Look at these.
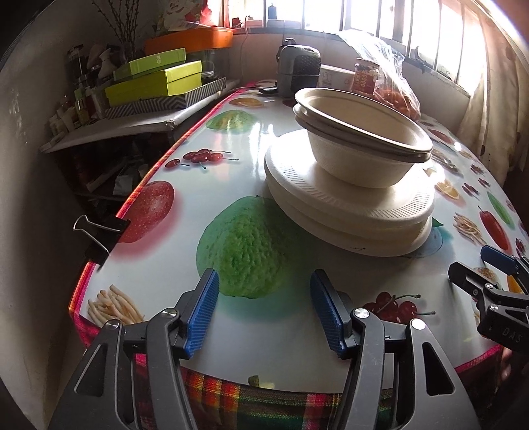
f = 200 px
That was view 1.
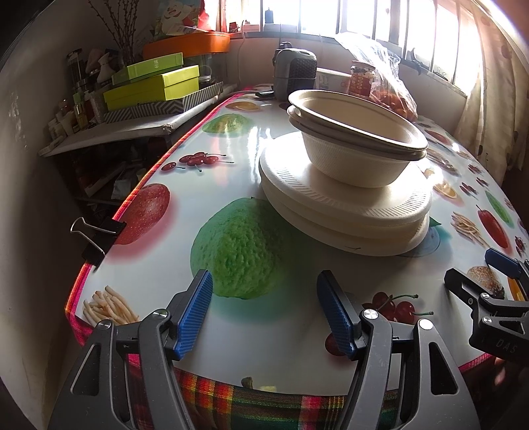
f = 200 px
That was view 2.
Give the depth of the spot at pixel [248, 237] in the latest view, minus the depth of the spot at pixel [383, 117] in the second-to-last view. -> -2.4 centimeters
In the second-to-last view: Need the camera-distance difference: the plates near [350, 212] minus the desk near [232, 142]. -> -12.1 centimeters
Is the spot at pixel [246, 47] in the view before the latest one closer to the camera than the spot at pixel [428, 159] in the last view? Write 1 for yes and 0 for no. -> 0
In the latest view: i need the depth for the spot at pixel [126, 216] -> 16.5 centimeters
